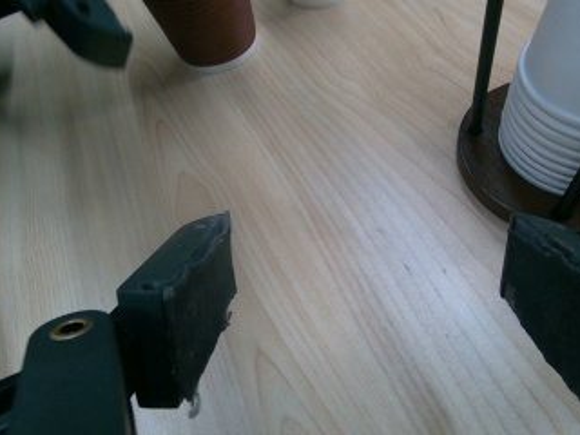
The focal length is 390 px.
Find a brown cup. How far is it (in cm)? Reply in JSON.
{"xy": [207, 26], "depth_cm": 27.1}
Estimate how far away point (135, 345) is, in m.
0.067
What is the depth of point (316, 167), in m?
0.234
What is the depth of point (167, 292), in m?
0.066
